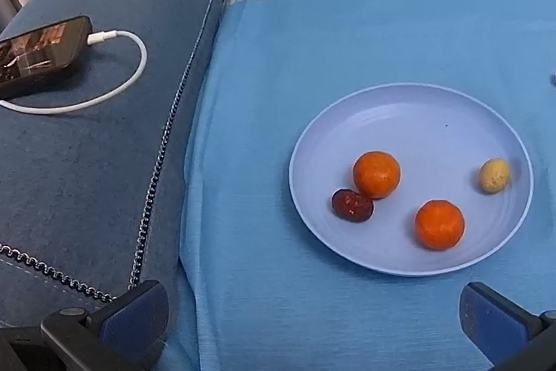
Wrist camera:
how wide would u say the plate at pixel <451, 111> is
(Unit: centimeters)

Approx. 20.0cm.

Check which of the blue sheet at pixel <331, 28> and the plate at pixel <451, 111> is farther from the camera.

The blue sheet.

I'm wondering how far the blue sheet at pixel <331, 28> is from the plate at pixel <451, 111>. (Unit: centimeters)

Approx. 21.0cm.

